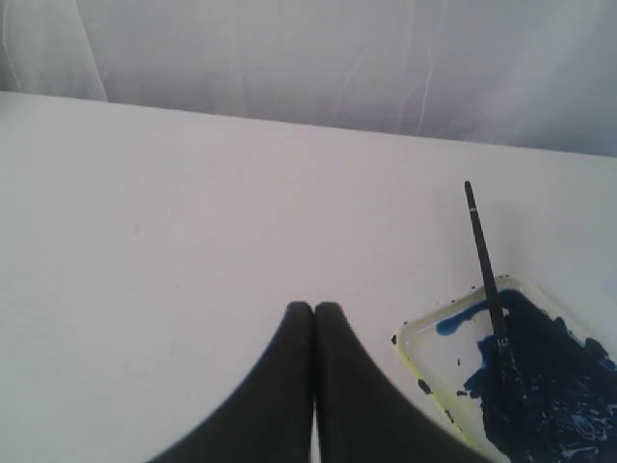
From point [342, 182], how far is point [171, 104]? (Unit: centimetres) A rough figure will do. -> My estimate is 40 centimetres.
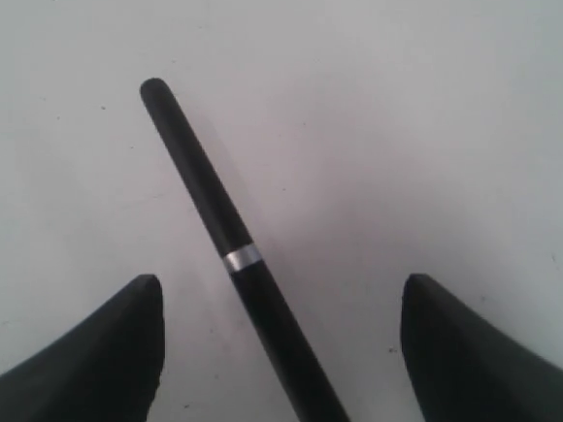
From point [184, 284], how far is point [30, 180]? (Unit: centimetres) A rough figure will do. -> My estimate is 6 centimetres.
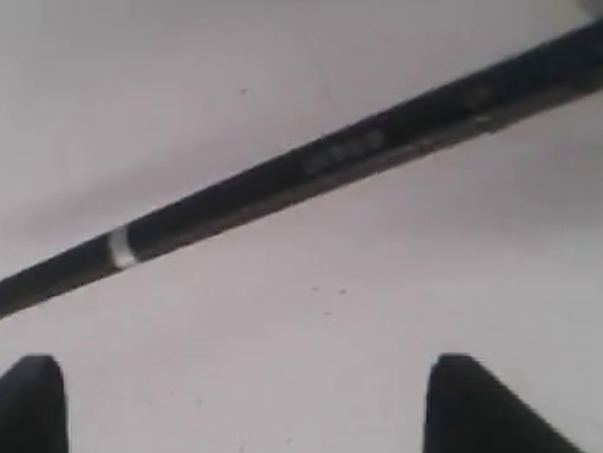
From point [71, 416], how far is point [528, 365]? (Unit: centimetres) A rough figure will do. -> My estimate is 14 centimetres.
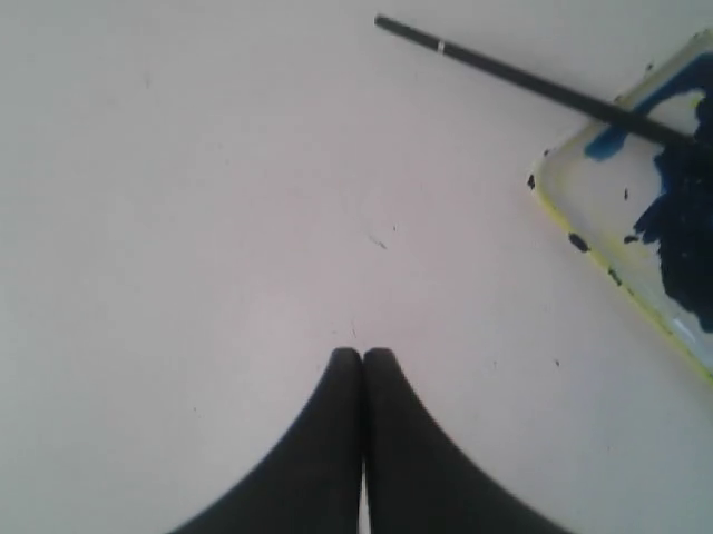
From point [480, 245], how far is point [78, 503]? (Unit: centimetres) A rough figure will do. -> My estimate is 35 centimetres.
